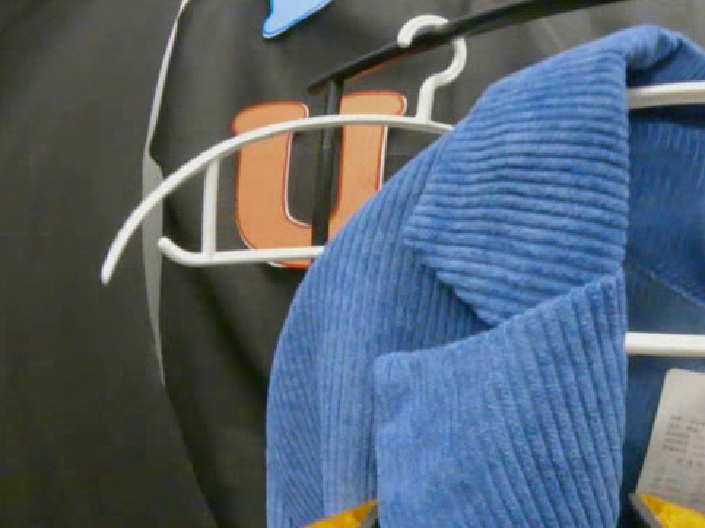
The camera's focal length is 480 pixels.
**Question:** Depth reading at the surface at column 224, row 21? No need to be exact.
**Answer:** 0.70m

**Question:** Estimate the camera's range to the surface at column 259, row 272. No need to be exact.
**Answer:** 0.71m

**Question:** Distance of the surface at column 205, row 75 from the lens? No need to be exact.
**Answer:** 0.72m

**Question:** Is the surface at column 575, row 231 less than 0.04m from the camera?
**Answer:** No

